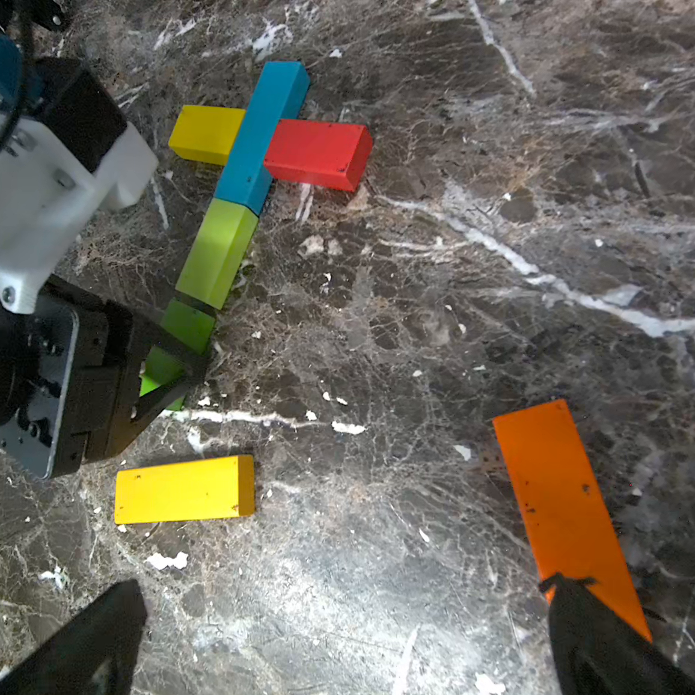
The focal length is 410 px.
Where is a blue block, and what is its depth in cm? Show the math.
Location: (278, 98)
Opposite edges: (237, 203), (291, 62)
Size in the image = sqrt((291 - 237)^2 + (203 - 62)^2) = 151 px
True size: about 9.0 cm
Depth = focal length * true size / size in the image = 410 * 9.0 / 151 = 24.4 cm
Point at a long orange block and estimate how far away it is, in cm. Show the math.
Location: (570, 532)
Opposite edges: (531, 544), (609, 517)
Size in the image = sqrt((609 - 531)^2 + (544 - 517)^2) = 83 px
True size: about 2.9 cm
Depth = focal length * true size / size in the image = 410 * 2.9 / 83 = 14.3 cm
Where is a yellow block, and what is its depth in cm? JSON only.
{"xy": [198, 489], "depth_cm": 22.1}
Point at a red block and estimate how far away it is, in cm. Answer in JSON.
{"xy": [318, 154], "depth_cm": 23.1}
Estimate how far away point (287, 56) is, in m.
0.276
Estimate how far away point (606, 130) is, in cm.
18.6
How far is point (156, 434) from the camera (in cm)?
26.1
